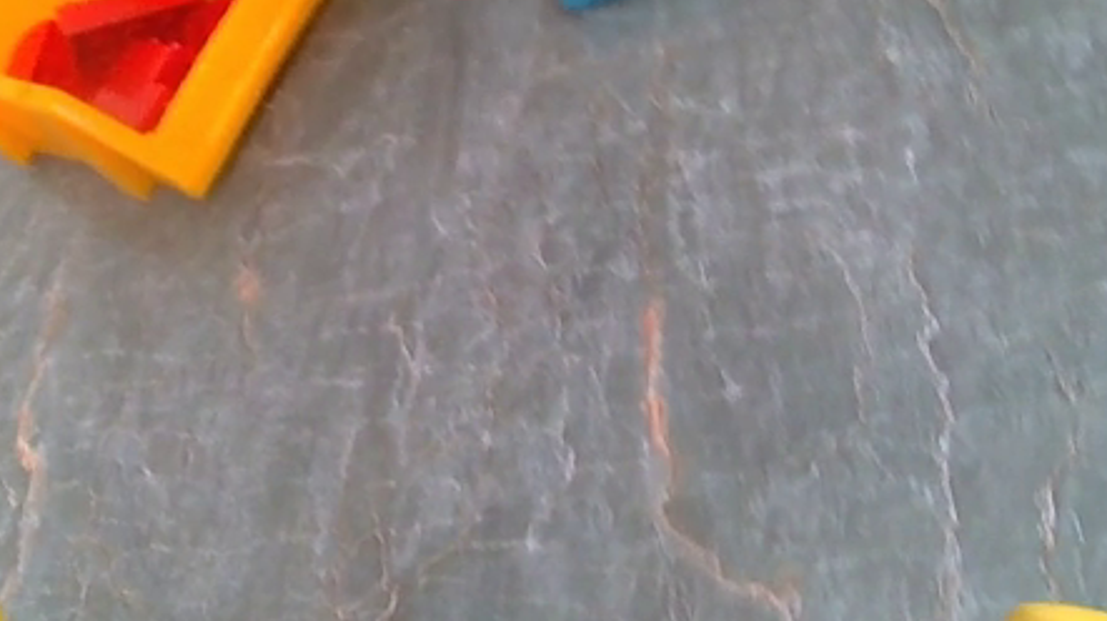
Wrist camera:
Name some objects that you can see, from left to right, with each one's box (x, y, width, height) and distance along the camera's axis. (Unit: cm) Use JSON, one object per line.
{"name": "red toy brick", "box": [8, 20, 82, 78], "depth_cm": 47.3}
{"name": "red toy brick", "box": [90, 38, 103, 95], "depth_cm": 43.6}

